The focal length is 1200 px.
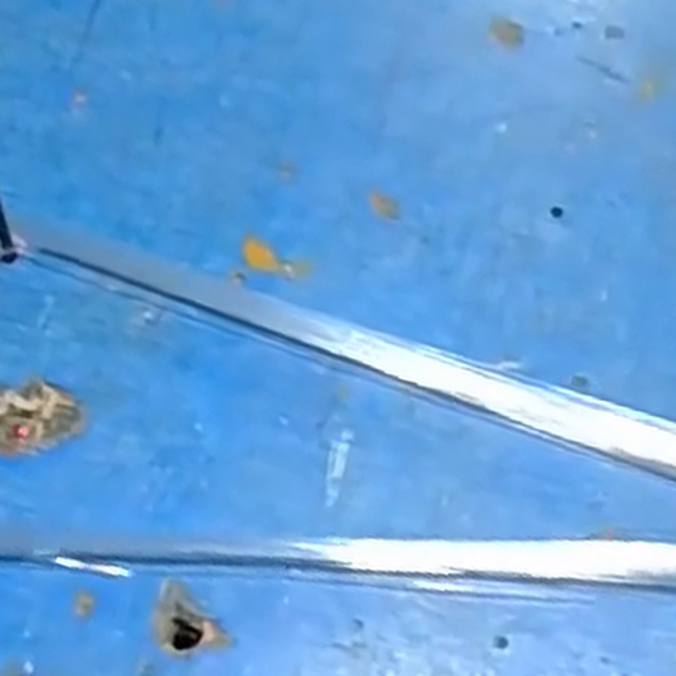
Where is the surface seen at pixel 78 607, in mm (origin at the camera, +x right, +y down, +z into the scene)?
(-64, 67, 294)

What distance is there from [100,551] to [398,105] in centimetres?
16.2

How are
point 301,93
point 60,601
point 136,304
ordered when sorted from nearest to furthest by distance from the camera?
point 60,601 → point 136,304 → point 301,93

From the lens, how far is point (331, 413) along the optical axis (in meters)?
0.32

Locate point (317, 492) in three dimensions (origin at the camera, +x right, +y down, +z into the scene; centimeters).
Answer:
(-0.5, 4.0, 31.2)

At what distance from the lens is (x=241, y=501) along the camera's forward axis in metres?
0.31

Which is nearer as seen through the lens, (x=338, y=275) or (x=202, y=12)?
(x=338, y=275)

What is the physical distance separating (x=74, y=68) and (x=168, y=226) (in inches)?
2.63

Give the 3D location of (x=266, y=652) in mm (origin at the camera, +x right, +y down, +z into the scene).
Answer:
(-17, 77, 293)

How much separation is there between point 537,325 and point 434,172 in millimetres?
56

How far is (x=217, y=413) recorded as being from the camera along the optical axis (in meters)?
0.32

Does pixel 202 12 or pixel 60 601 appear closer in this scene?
pixel 60 601

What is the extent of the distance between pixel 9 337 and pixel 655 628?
0.18 m

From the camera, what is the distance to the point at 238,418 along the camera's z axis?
319mm

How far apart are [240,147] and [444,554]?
13.5cm

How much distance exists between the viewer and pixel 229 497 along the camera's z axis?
0.31 m

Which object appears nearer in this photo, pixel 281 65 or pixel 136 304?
pixel 136 304

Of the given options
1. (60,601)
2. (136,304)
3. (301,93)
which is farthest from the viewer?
(301,93)

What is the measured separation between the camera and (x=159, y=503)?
1.013 feet

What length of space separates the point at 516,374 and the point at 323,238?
6.7 cm

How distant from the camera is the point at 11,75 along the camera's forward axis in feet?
1.21

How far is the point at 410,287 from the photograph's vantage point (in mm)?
340

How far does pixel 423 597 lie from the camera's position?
300 millimetres
